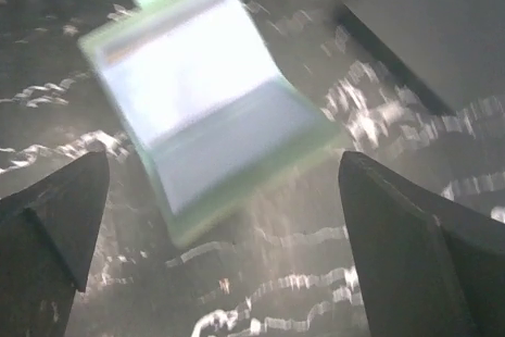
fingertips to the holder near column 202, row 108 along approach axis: 0.095 m.
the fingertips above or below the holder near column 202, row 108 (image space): Below.
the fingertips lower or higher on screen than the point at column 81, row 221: Higher.
